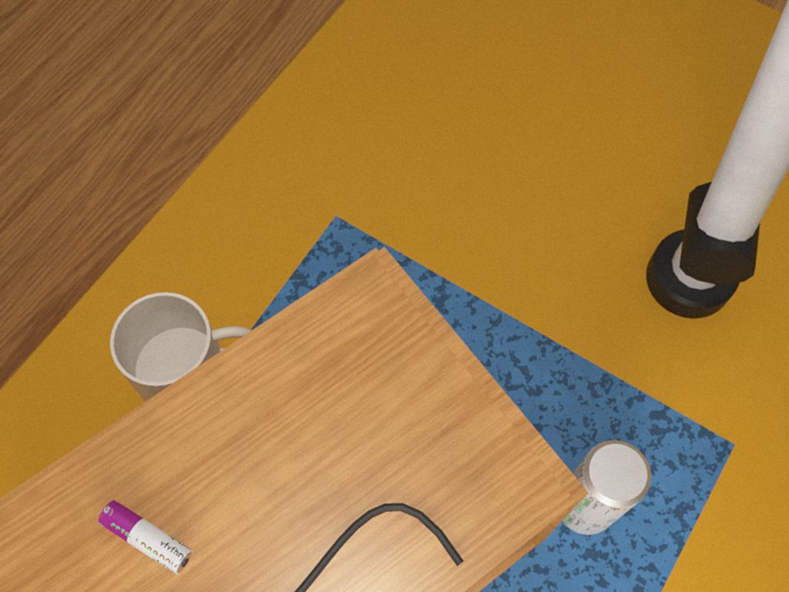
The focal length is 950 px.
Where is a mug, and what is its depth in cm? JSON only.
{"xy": [164, 341], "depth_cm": 91.8}
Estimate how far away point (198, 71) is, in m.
2.125
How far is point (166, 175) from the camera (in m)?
2.017
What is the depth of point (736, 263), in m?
0.829
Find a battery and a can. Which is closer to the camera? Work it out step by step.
Battery: pixel (145, 536), depth ~ 63.0 cm
Can: pixel (609, 486), depth ~ 73.4 cm
Comparison: 63.0 < 73.4
Closer: battery
